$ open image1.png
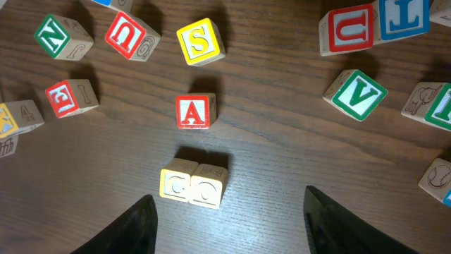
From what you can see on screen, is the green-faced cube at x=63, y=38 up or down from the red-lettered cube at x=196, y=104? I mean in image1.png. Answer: up
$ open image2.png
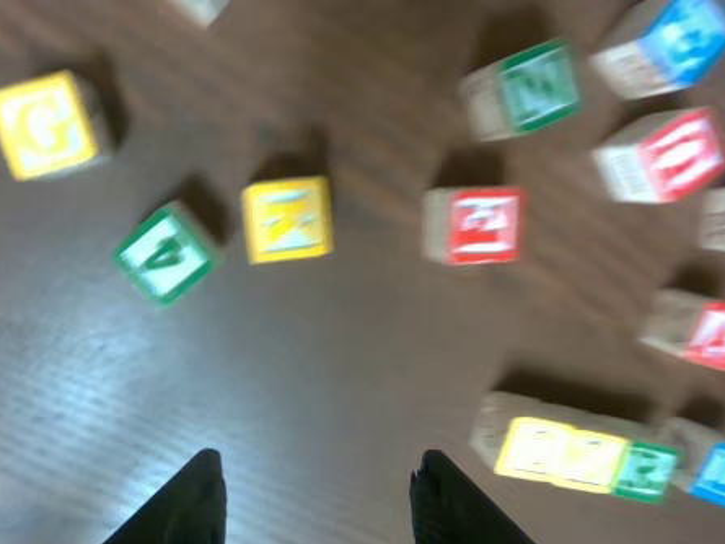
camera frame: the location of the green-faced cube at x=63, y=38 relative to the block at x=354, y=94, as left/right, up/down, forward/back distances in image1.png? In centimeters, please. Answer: 24.5 left, 5.6 up and 3.3 forward
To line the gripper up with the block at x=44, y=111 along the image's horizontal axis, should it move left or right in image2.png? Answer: left
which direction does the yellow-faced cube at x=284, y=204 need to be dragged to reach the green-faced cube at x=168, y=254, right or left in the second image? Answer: left
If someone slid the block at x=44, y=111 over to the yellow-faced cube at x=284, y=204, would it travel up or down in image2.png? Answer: down
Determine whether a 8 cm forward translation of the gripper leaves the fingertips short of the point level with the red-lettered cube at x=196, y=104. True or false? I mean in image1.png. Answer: True.
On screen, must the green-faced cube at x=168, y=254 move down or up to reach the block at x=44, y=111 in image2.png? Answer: up
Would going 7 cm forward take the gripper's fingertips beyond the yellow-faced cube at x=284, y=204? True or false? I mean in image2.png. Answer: False.
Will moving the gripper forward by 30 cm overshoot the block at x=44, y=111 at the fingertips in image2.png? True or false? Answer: True.
